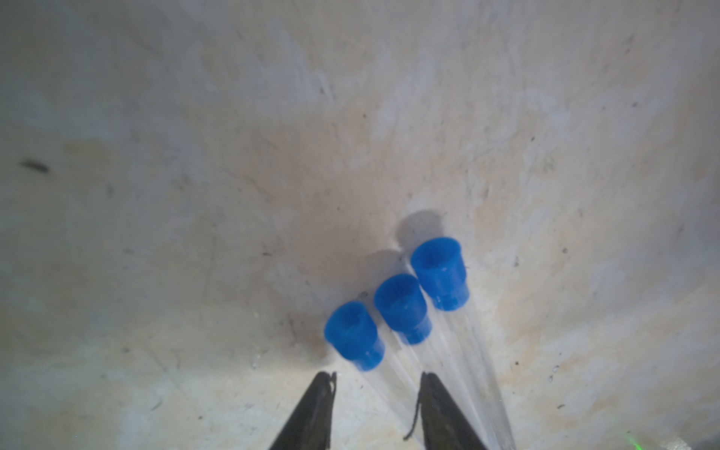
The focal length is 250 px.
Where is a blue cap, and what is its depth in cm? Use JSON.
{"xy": [351, 330], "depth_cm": 7.9}
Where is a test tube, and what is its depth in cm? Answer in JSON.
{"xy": [436, 261], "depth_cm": 7.7}
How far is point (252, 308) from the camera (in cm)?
8.2
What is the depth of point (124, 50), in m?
0.052
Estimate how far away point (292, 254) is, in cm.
7.7
